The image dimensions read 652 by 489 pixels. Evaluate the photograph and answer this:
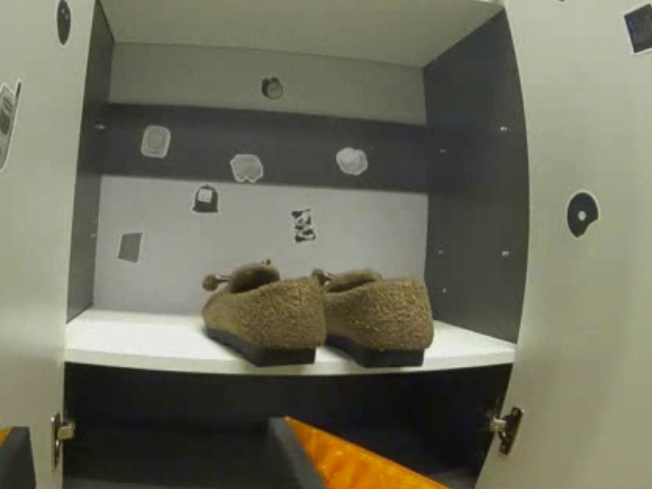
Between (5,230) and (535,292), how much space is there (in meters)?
0.518

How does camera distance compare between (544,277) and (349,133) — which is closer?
(544,277)

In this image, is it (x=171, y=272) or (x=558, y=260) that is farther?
(x=171, y=272)

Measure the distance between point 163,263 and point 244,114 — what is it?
0.914ft

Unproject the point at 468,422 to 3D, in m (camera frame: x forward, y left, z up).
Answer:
(0.657, -0.220, -0.279)

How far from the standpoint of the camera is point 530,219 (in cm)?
54.8

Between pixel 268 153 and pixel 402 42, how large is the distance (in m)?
0.285

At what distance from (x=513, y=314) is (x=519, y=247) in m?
0.088

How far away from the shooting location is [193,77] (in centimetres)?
68.7

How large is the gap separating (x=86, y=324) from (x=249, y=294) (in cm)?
21.3

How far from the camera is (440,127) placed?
0.755 m

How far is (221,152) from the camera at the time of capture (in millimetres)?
711

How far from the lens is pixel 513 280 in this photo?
0.586 m

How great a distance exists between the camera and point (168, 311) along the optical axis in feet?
2.305

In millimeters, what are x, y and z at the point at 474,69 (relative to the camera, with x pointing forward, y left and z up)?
(652, -227, 264)

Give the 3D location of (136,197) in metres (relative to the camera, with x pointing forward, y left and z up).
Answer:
(0.678, 0.270, 0.076)

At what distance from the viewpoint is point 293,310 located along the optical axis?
1.467ft

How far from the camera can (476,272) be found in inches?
26.12

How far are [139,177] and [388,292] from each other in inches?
16.88

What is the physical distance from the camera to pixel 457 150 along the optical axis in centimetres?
71.2

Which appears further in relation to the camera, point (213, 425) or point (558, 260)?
point (213, 425)
